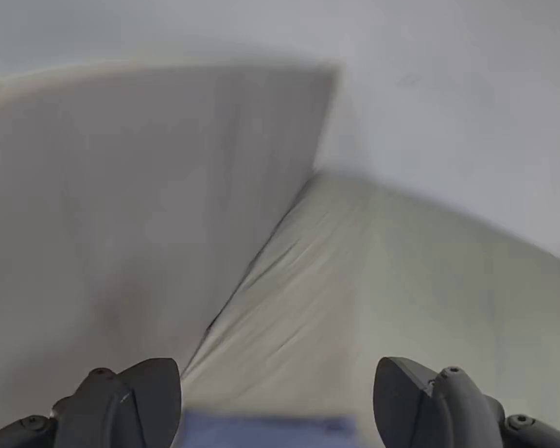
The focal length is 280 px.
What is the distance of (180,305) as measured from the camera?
0.309m

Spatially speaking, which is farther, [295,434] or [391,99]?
[391,99]

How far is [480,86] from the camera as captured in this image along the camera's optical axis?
74.3 cm

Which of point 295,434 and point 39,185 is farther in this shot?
point 295,434

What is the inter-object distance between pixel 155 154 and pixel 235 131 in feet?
0.478

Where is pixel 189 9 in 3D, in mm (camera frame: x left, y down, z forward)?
(367, -902, 893)

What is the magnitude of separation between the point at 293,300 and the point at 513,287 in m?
0.689

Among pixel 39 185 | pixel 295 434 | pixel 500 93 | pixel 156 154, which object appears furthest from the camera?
pixel 500 93

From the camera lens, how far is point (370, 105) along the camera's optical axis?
36.09 inches

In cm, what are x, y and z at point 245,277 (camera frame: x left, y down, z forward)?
(7.0, 10.6, 54.3)

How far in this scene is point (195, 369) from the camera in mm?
362

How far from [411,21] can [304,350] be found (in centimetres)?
104.4

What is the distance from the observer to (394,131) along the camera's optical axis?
0.932 metres

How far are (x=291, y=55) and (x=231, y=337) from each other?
3.126 feet

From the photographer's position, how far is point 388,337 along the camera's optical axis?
0.452 metres

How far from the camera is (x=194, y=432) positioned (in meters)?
0.276

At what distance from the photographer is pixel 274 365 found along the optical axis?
1.269 ft

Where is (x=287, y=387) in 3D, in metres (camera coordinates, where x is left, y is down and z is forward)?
(-0.012, 0.237, 0.356)

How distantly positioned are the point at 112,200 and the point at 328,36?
0.979 metres

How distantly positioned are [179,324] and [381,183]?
937 mm

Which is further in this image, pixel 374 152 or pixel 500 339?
pixel 374 152

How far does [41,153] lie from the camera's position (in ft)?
0.347

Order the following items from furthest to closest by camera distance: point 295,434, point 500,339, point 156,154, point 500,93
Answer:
1. point 500,93
2. point 500,339
3. point 295,434
4. point 156,154
